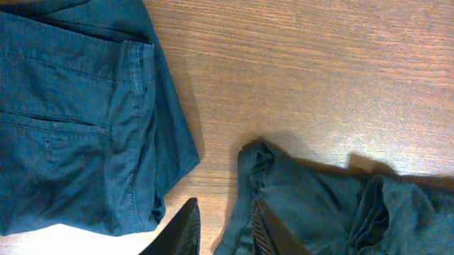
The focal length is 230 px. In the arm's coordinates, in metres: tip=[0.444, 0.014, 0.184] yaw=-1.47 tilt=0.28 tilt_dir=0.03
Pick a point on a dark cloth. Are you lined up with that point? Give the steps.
Dark cloth: at (98, 152)
Spot straight below the gripper: (223, 128)
Gap right in the picture ~ -0.145 m
Gap up in the picture ~ -0.027 m
Picture right, in the arm's axes = (cos(yaw), sin(yaw)) = (cos(-1.47), sin(-1.47)) = (0.101, -0.995)
Picture up, in the arm's axes = (-sin(yaw), cos(yaw)) = (0.995, 0.101)
Move = gap right * picture right + gap up * picture up = -0.145 * (0.101, -0.995) + (-0.027) * (0.995, 0.101) = (-0.042, 0.142) m
Goal = tip + move = (0.444, 0.014) + (-0.042, 0.142) = (0.402, 0.156) m
Distance to move = sqrt((-0.042)**2 + 0.142**2) = 0.148 m
Lined up (within 0.02 m)? 0.148 >= 0.02, so no
